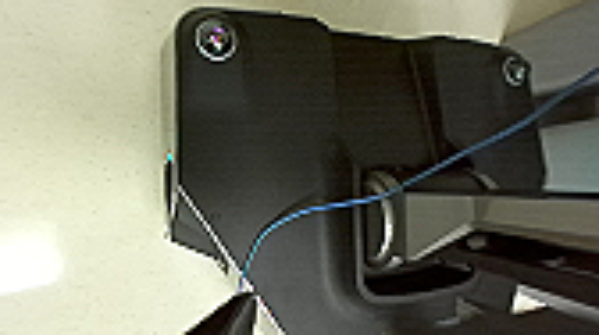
<question>The spot at pixel (451, 130) — depth? Roughly is fine.</question>
<answer>The spot at pixel (451, 130) sits 21 inches from the camera.</answer>
<question>is the spot at pixel (212, 208) nearer to camera compared to the spot at pixel (490, 240)
Reply YES or NO.</question>
<answer>NO</answer>
<question>Given the spot at pixel (458, 87) and the spot at pixel (222, 33), return the one farther from the camera.</question>
<answer>Of the two, the spot at pixel (458, 87) and the spot at pixel (222, 33), the farther is the spot at pixel (458, 87).</answer>
<question>Depth estimate for the spot at pixel (397, 112), please. Roughly is fine.</question>
<answer>The camera depth at the spot at pixel (397, 112) is 22 inches.</answer>
<question>From the camera, how far is the spot at pixel (1, 19)? Roughly is fine.</question>
<answer>The depth of the spot at pixel (1, 19) is 24 inches.</answer>
<question>So how far is the spot at pixel (397, 112) from the spot at pixel (1, 19)? Roughly is fine.</question>
<answer>The straight-line distance between the spot at pixel (397, 112) and the spot at pixel (1, 19) is 29 inches.</answer>
<question>what's the real distance the spot at pixel (212, 208) to the spot at pixel (451, 130)
Roughly is fine.</question>
<answer>The distance separating the spot at pixel (212, 208) and the spot at pixel (451, 130) is roughly 16 inches.</answer>
